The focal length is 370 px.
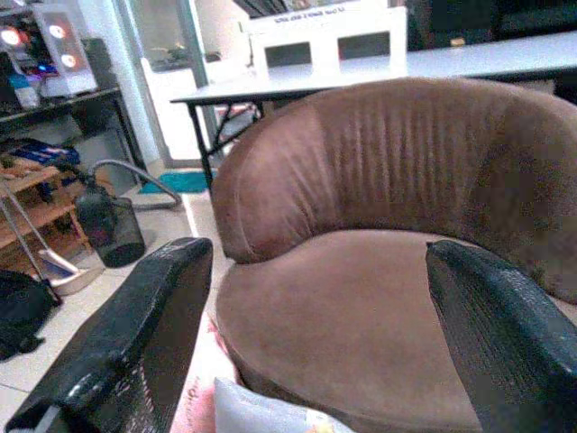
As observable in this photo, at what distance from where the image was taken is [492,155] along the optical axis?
31.50 inches

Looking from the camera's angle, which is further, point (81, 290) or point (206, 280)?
point (81, 290)

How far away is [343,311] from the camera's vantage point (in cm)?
68.4

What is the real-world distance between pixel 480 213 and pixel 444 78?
34.7 cm

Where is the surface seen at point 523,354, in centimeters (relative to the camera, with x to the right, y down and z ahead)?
(4.0, 2.4, 6.2)

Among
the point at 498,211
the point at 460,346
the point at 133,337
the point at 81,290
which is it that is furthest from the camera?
the point at 81,290

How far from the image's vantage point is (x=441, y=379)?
54.9cm

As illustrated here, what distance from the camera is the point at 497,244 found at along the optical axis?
79.8cm

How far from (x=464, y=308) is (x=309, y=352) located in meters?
0.59

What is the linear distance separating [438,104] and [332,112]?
25.6cm

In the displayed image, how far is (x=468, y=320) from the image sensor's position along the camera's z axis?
0.263ft

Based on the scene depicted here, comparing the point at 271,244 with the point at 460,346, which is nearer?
the point at 460,346

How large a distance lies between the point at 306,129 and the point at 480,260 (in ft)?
2.87

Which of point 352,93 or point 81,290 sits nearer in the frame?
point 352,93

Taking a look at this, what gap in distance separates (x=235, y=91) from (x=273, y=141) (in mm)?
450

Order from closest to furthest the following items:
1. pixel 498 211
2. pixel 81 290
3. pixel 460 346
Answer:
1. pixel 460 346
2. pixel 498 211
3. pixel 81 290

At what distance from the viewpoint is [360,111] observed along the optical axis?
925 millimetres

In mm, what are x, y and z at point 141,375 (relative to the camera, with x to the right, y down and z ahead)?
(-26, 27, 63)

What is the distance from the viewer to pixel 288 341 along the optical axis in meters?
0.66

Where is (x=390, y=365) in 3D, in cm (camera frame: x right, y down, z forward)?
(15.8, 23.7, 57.9)

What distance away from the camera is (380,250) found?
0.85m

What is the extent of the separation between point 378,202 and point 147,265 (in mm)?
891

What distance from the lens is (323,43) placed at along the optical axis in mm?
1598
